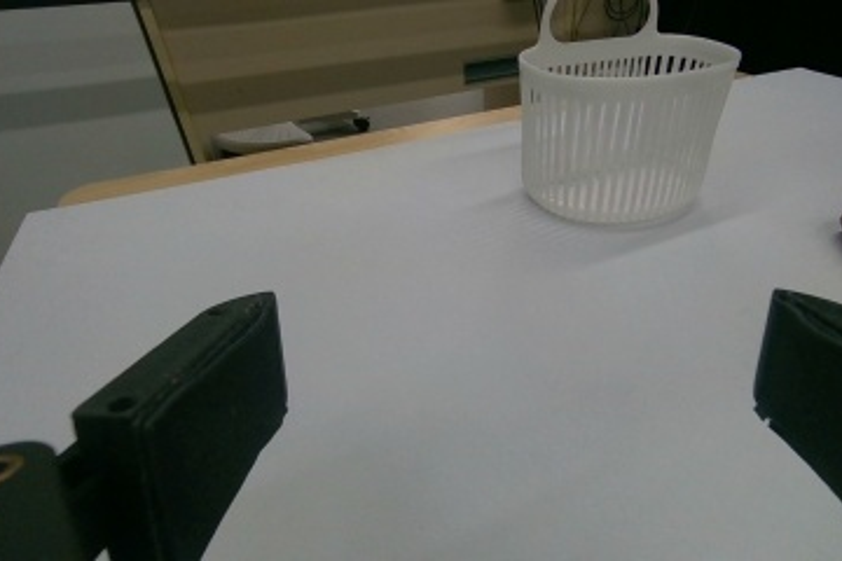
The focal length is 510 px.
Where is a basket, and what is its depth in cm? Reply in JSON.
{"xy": [623, 94], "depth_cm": 27.1}
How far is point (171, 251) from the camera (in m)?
0.318
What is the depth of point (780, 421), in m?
0.087
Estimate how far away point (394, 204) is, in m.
0.360
